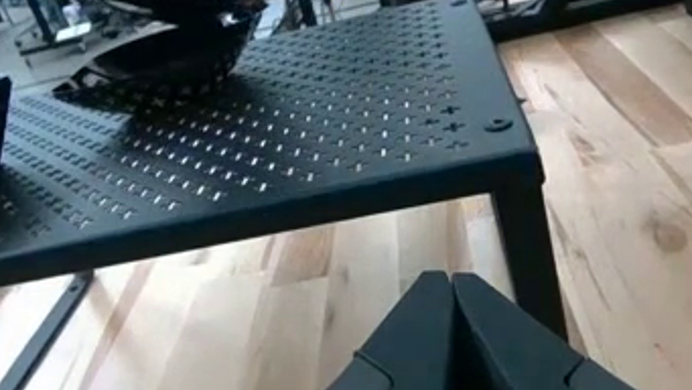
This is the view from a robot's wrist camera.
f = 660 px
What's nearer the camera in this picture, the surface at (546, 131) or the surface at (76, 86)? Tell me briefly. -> The surface at (76, 86).
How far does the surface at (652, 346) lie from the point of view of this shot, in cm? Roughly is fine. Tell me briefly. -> 29 centimetres or so.
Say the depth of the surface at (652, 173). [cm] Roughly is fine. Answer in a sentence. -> The depth is 41 centimetres.
